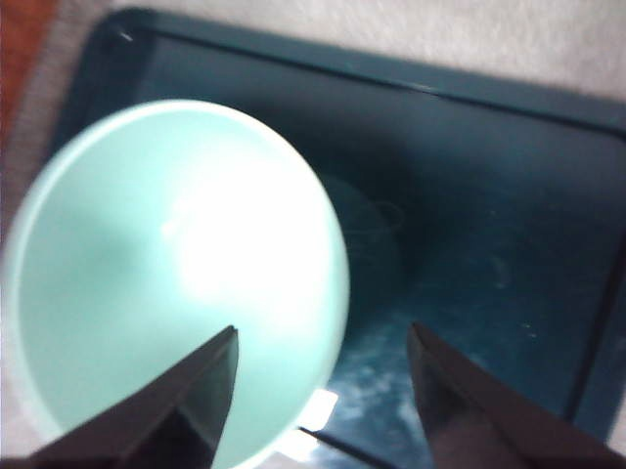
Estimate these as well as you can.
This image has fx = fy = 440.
What move in the plane at right angles to the fingers makes the tool tip face the tray located at (489, 225) head-on? [centimeters]
=> In its own frame, the gripper should go toward the tray located at (489, 225) by 6.2 centimeters to the right and 1.6 centimeters up.
Determine if the end effector, advanced 7.8 centimeters along its pointing direction, would still be short of the tray located at (489, 225).
=> No.
Looking down the gripper's axis, how far ahead of the tips is the bowl located at (167, 275)? [centimeters]
=> The axial distance from the jaws to the bowl located at (167, 275) is 7.1 centimeters.
